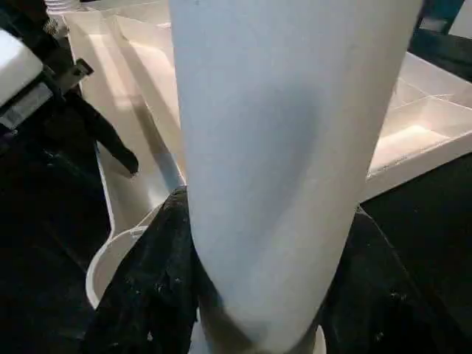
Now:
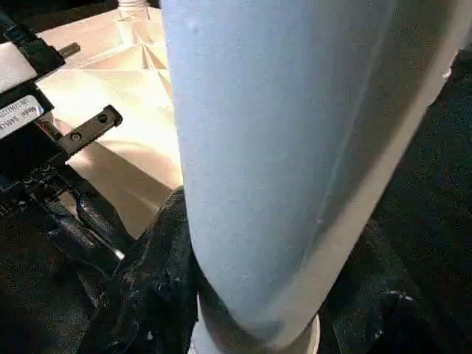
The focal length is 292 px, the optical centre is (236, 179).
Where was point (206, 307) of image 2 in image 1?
on the gripper
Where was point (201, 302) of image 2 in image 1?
on the gripper
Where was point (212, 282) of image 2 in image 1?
on the gripper
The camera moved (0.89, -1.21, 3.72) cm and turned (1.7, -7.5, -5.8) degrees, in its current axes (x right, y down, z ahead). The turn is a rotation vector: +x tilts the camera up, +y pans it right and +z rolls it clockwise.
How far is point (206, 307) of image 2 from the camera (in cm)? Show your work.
In image 1: it moves with the camera, so can't triangulate
Depth ≈ 8.1 cm
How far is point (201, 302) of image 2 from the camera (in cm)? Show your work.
In image 1: it moves with the camera, so can't triangulate
Depth ≈ 8.1 cm
